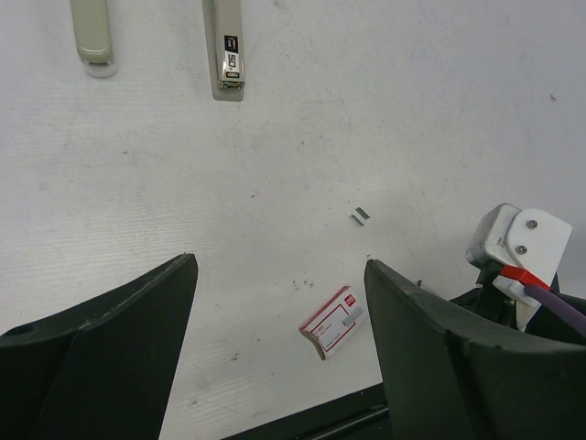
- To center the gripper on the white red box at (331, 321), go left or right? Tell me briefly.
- Horizontally, the white red box at (331, 321) is offset from the gripper to the right.
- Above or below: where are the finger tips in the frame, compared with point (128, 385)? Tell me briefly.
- In the frame, the finger tips are above point (128, 385).
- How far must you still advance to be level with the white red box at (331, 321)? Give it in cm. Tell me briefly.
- The approach-axis offset between the TCP and the white red box at (331, 321) is 7.0 centimeters.
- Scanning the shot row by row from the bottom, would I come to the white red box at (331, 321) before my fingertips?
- Yes.
